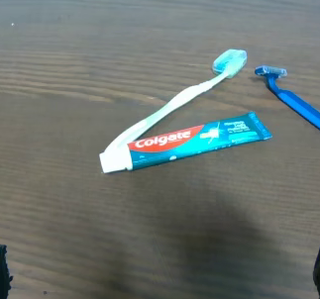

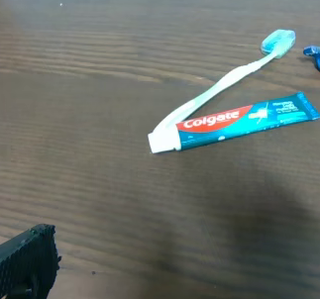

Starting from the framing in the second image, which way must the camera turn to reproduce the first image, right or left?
right
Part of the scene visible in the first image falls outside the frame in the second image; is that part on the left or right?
right
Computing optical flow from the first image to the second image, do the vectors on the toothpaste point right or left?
right
